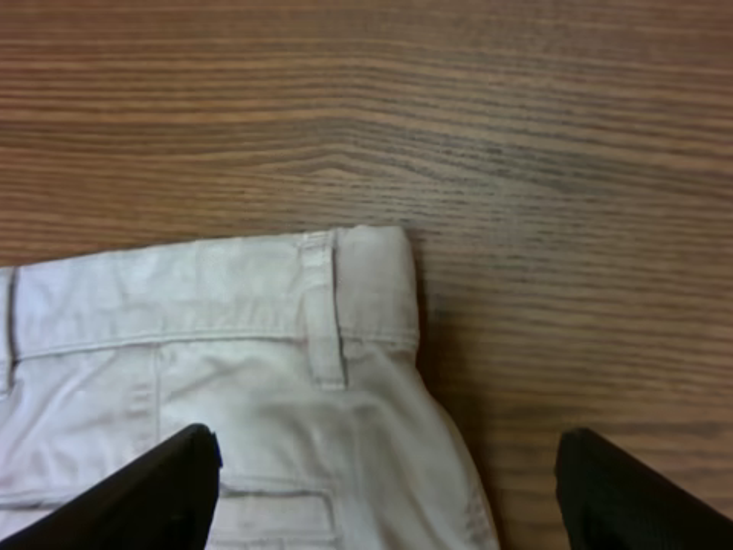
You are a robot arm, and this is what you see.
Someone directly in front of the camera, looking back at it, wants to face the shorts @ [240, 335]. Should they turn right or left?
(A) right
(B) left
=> (A) right
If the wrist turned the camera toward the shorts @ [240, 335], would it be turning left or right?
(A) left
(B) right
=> (A) left
